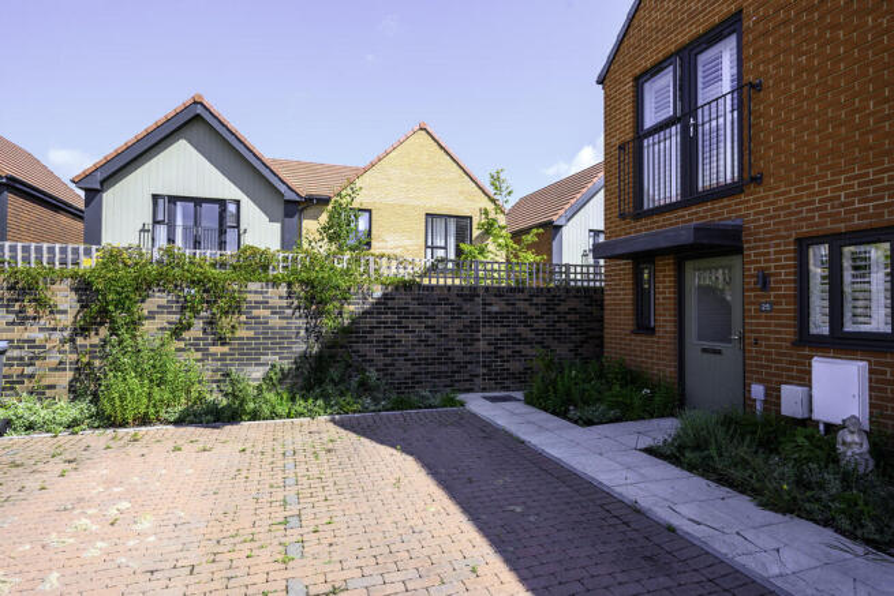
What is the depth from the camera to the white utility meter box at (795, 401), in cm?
470.9
